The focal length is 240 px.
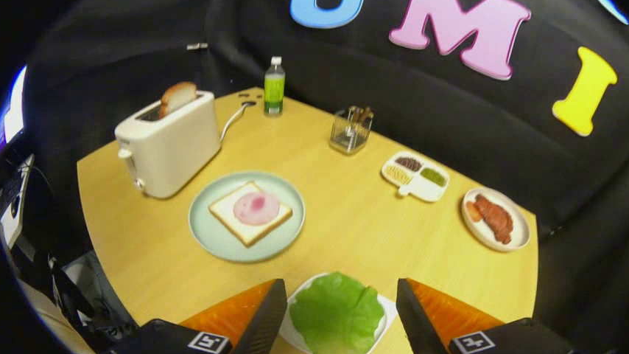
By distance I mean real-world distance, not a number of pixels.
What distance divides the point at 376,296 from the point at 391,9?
75.7 centimetres

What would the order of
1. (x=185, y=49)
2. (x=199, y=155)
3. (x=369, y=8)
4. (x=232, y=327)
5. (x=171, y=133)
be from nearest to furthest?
(x=232, y=327), (x=171, y=133), (x=199, y=155), (x=369, y=8), (x=185, y=49)

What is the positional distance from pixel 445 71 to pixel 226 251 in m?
0.676

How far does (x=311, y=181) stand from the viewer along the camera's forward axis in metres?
0.509

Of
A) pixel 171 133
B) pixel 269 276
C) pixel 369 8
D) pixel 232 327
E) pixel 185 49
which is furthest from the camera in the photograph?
pixel 185 49

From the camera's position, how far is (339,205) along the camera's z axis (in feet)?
1.494

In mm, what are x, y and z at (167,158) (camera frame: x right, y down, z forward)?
(-266, -40, 376)

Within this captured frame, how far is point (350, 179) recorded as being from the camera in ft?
1.719

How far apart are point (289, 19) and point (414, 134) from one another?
644 millimetres

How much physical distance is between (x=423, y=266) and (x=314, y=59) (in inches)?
29.89

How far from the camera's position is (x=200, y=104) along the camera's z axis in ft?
1.384

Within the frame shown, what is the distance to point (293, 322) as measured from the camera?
25.0cm

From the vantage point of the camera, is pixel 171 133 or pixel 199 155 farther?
pixel 199 155

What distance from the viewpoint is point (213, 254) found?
1.112 feet

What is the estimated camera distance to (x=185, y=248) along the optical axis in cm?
34.2

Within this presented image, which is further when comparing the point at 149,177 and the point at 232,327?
the point at 149,177

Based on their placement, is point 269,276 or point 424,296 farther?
point 269,276

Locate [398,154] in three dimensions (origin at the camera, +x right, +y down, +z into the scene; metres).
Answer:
(0.217, -0.069, 0.599)

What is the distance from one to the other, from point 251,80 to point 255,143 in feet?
1.790

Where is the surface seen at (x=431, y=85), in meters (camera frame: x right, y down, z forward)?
(0.308, -0.293, 0.556)

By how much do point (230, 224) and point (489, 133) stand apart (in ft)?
2.180

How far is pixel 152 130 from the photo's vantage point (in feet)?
1.077

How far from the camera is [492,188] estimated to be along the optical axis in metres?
0.591
